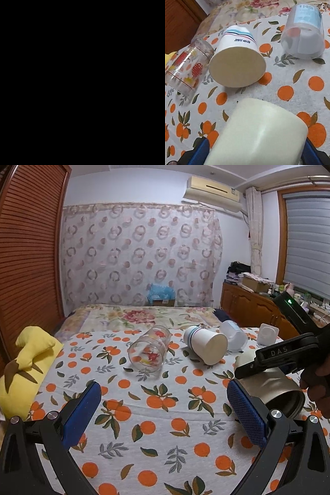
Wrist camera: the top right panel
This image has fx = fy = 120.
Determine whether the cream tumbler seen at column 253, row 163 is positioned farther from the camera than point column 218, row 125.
No

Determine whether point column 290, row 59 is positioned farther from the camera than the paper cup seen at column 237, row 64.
Yes

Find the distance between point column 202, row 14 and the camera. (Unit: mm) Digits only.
1451

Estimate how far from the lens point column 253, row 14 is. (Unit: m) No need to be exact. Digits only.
0.83

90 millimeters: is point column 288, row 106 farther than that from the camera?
Yes

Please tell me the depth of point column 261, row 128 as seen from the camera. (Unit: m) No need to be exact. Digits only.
0.08

